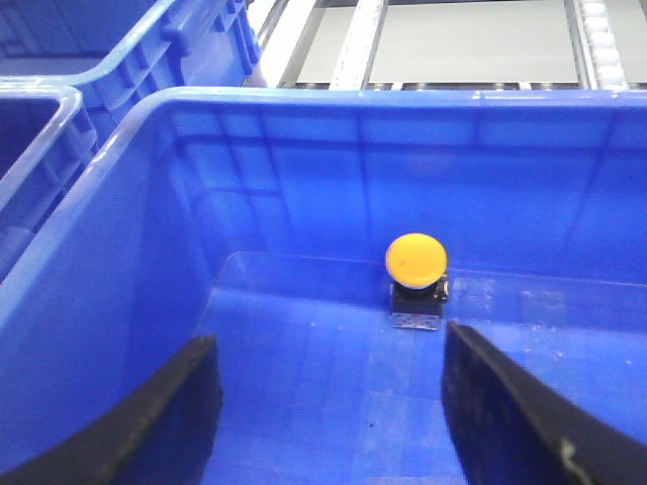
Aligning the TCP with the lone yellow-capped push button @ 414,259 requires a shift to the right.
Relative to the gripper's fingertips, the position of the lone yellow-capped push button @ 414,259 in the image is higher.
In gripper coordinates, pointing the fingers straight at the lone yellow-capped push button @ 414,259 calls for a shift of 5.6 cm to the right and 5.1 cm down.
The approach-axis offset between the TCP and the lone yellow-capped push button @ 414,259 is 17.9 cm.
